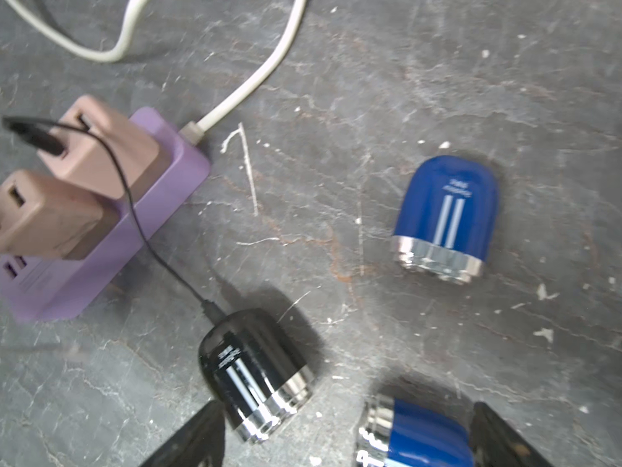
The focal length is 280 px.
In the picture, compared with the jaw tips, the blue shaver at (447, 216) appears higher.
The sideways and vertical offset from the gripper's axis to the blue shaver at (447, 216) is 0.054 m right and 0.033 m up.
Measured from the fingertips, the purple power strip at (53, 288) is 0.220 m away.
